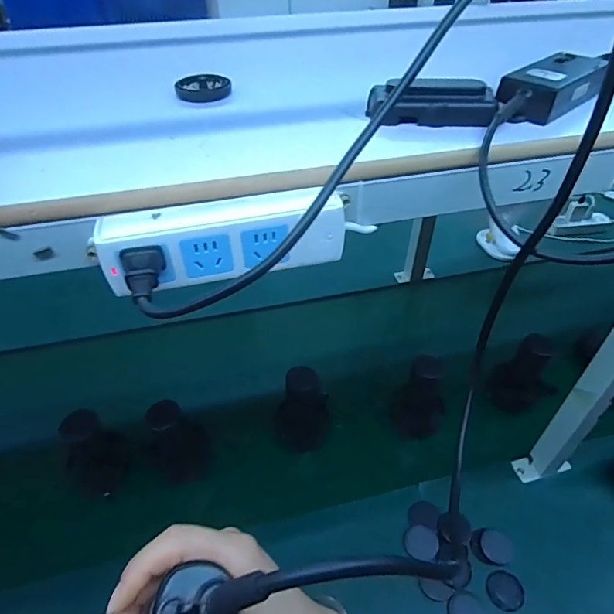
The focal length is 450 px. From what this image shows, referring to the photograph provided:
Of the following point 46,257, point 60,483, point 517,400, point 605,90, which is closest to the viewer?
point 605,90

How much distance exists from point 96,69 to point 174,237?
0.968ft

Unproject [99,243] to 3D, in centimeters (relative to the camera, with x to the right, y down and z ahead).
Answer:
(-13.5, -4.1, 29.3)

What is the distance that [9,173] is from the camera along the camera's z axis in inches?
12.93

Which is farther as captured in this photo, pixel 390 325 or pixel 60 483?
pixel 390 325

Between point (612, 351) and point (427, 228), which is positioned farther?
point (427, 228)

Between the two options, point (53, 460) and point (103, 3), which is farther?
point (103, 3)

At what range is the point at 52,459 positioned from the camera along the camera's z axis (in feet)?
2.482

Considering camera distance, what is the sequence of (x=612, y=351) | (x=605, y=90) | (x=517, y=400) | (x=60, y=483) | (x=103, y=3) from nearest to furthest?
(x=605, y=90) → (x=612, y=351) → (x=60, y=483) → (x=517, y=400) → (x=103, y=3)

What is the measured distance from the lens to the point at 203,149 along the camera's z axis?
367 mm

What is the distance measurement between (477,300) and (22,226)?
1142 millimetres

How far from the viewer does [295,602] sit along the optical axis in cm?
26.4

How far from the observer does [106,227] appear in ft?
0.991

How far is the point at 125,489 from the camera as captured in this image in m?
0.749

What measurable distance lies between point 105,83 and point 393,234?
0.765m

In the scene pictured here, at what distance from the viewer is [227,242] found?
31.5 centimetres

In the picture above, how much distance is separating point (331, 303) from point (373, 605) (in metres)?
0.638

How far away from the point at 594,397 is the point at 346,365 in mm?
540

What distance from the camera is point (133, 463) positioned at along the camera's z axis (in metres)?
0.763

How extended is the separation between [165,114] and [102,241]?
179 mm

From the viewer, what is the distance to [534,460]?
0.779 m

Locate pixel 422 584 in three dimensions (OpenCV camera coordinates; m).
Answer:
(0.169, 0.406, 0.661)

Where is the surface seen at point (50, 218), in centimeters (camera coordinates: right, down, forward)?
(-17.6, -6.1, 31.0)
